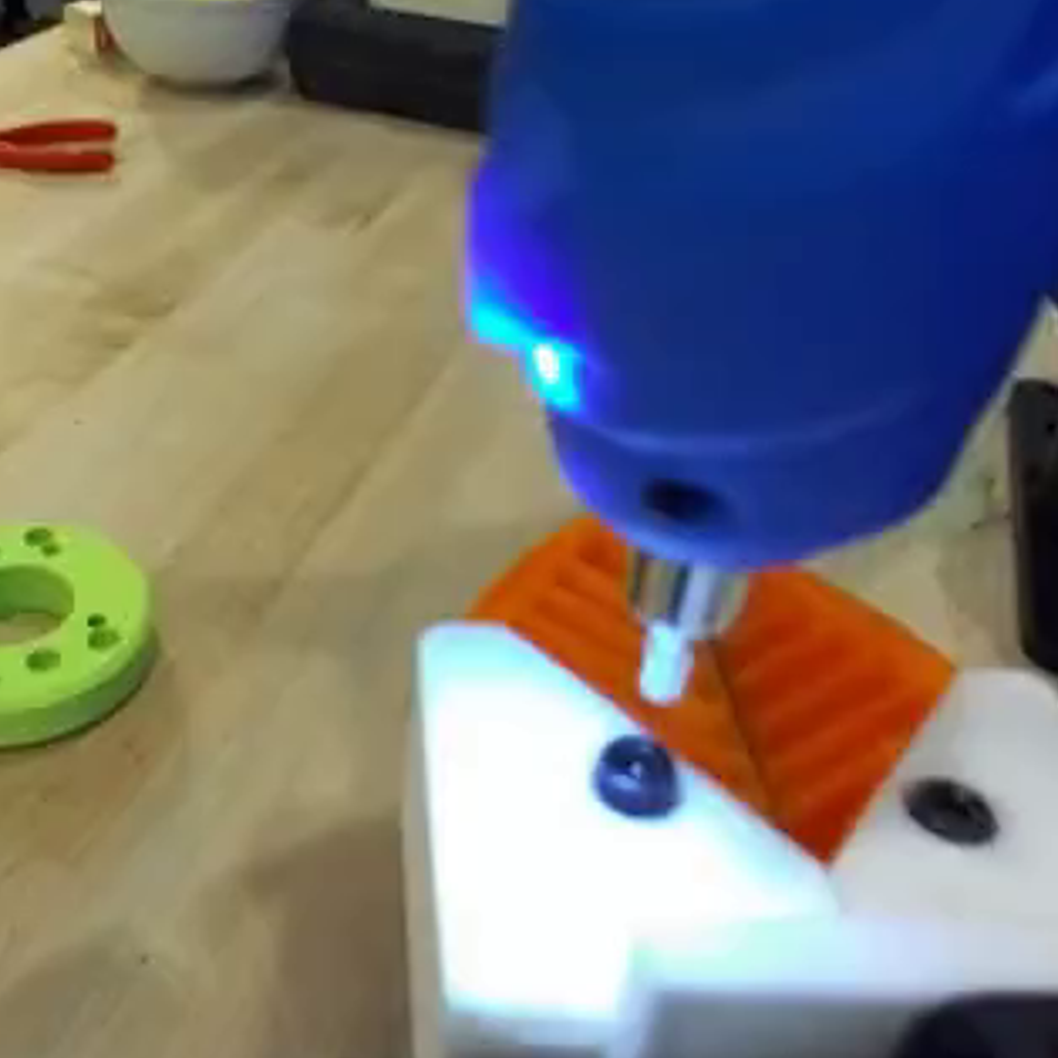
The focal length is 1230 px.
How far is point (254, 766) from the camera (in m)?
0.364
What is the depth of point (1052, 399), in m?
0.542
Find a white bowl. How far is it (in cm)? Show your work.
Pixel: (200, 11)
Edge pixels: (102, 15), (291, 15)
Size in pixels = 291 - 102 = 189 px
Real size ≈ 12.8 cm
Depth = focal length · real size / size in pixels = 1230 · 12.8 / 189 = 83.3 cm
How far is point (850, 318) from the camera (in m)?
0.079
